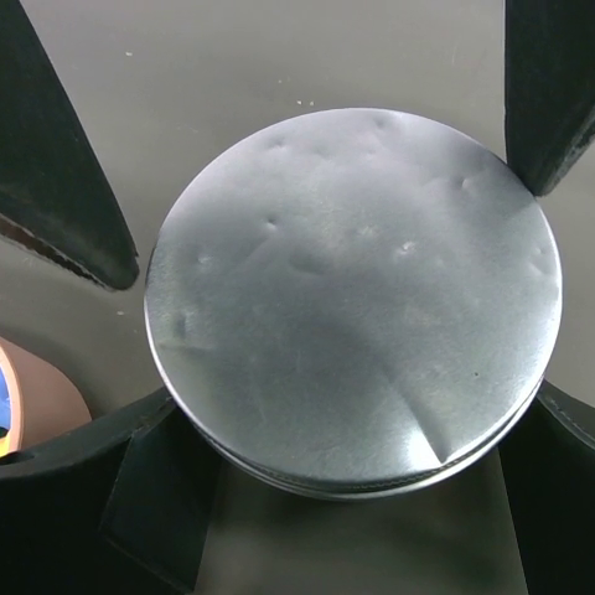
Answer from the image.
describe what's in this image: A dented, round silver metal lid or can top sits between dark gripper fingers over a grey surface, with part of a pinkish-tan rounded object at the left edge.
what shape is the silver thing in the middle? round, like a disc
What's the distance from the claw tips to the spot at (352, 311) in mm? Measured at the fingertips, my distance to the spot at (352, 311) is 64 millimeters.
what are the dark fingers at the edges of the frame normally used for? They're used for gripping and holding objects.
